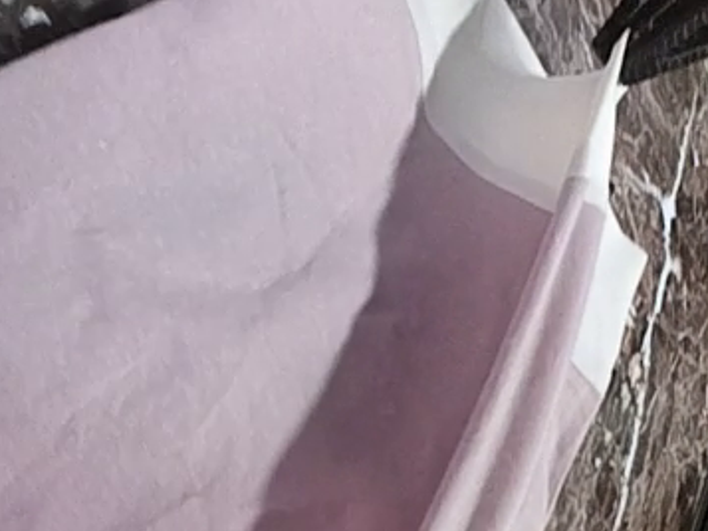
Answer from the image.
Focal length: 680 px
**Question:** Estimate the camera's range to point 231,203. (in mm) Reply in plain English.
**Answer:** It's roughly 138 mm from the lens.

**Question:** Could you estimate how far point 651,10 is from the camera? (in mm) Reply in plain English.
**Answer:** Somewhere near 167 mm.

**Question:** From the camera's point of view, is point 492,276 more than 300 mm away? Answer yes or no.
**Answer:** no

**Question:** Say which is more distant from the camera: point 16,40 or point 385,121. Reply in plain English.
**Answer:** That's point 385,121.

